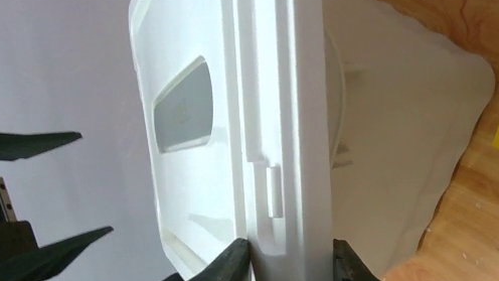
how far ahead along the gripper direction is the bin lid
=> 2.1 in ahead.
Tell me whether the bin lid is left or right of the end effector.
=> Confirmed: left.
